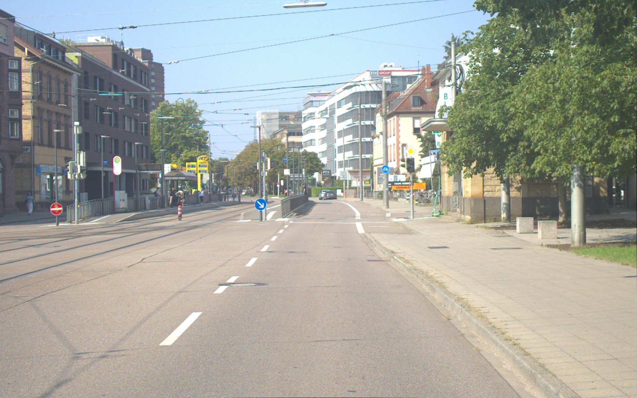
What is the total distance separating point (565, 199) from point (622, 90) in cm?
2082

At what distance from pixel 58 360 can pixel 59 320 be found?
10.8 ft

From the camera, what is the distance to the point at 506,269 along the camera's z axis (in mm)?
19602

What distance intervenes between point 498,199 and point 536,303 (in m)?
32.1

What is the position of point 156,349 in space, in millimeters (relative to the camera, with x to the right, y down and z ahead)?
(-1509, 1446, 10700)

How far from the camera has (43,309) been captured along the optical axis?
14.7m

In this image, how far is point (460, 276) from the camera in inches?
736

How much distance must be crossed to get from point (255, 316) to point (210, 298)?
98.6 inches

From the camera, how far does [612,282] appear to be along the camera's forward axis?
52.8 feet

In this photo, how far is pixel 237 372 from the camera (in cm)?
938

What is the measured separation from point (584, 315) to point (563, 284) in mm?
3798

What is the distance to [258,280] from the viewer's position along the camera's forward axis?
19.2 metres

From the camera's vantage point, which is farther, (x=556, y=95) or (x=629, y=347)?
(x=556, y=95)

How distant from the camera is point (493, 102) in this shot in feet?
127

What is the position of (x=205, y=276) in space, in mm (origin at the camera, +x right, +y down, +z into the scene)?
(-1940, 1425, 19958)

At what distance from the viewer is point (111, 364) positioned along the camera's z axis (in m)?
9.88

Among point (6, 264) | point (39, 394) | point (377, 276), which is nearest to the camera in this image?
point (39, 394)

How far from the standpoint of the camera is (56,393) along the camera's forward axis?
850 cm

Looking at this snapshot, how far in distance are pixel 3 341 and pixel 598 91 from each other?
59.6 ft

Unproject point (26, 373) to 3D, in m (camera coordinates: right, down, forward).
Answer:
(-2.44, 1.49, 9.56)

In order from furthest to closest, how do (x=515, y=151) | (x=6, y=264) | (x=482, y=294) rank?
(x=515, y=151) > (x=6, y=264) > (x=482, y=294)

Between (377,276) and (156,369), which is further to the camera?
(377,276)
